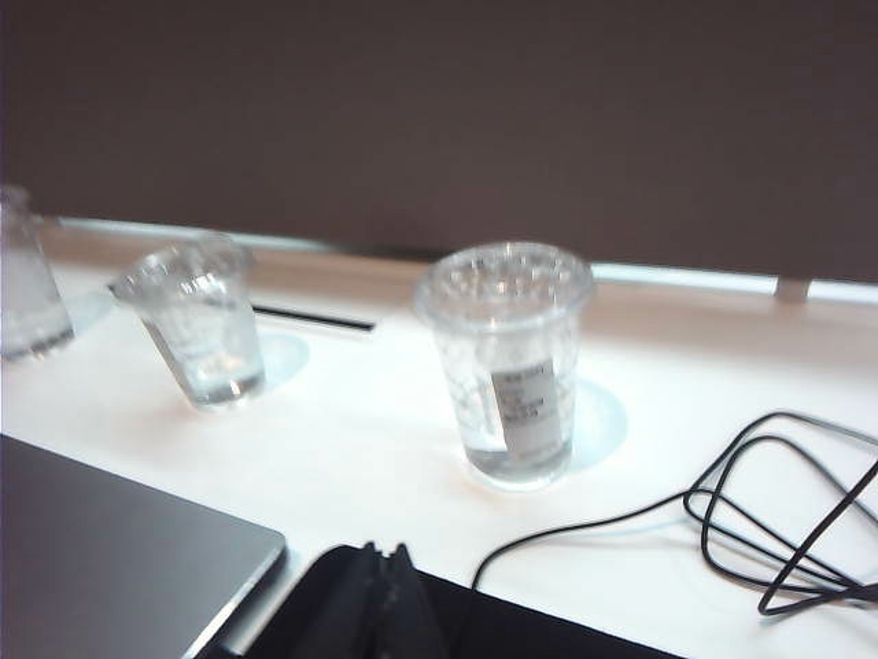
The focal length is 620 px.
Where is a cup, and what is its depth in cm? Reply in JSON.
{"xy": [501, 305], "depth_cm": 31.7}
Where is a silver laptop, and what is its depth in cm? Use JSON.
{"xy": [120, 569], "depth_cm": 32.6}
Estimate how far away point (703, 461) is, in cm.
36.3
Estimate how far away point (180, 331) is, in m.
0.432
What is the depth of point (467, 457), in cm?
39.2
